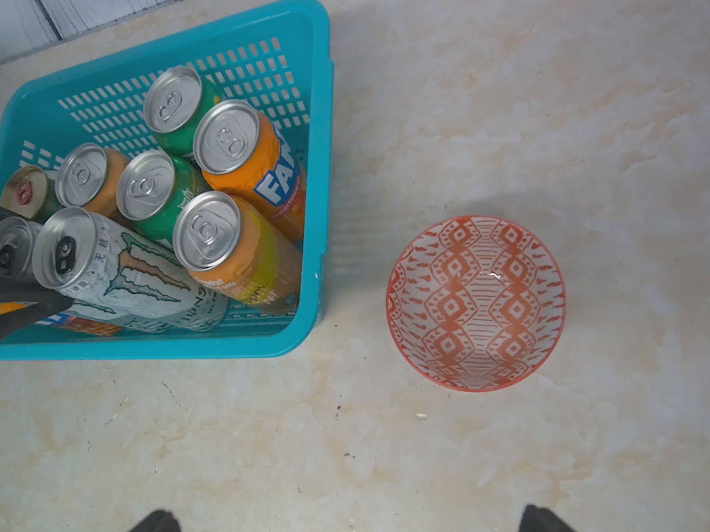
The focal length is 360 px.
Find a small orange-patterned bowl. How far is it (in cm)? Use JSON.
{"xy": [472, 303], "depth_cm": 28.4}
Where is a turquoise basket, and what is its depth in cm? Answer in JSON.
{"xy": [315, 192], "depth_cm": 23.5}
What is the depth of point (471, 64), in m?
0.34
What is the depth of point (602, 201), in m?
0.28
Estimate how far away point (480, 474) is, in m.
0.27
